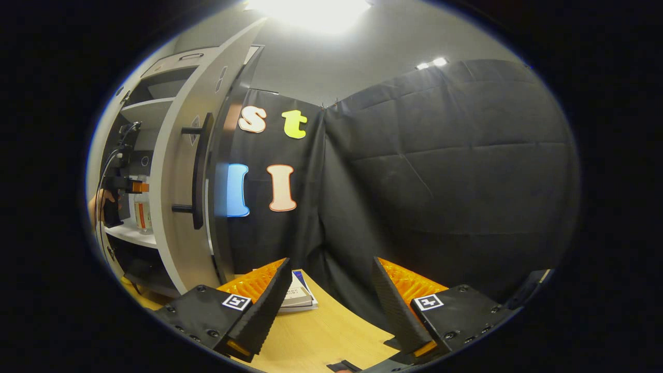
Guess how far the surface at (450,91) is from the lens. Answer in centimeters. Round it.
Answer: About 51 centimeters.
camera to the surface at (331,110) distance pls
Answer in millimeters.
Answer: About 1155 millimeters.
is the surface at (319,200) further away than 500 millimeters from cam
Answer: Yep.
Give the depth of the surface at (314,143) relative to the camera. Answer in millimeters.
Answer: About 1148 millimeters.
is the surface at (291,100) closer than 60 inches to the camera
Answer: Yep.
